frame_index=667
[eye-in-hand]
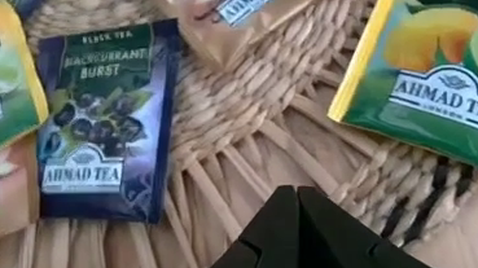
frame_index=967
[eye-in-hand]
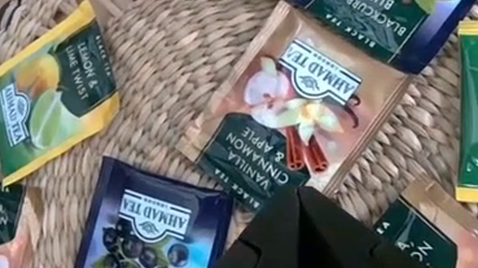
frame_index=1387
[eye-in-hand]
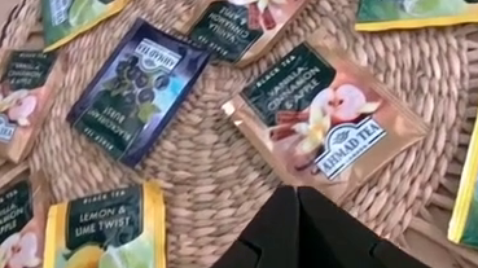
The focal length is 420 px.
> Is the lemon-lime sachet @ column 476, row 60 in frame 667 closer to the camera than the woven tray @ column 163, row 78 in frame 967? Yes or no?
yes
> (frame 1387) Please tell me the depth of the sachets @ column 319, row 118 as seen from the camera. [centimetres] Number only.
19.0
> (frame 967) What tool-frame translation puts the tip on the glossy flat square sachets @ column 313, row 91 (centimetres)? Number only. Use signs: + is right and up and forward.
1.0, 1.3, 6.1
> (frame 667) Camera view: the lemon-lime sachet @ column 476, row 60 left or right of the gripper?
right
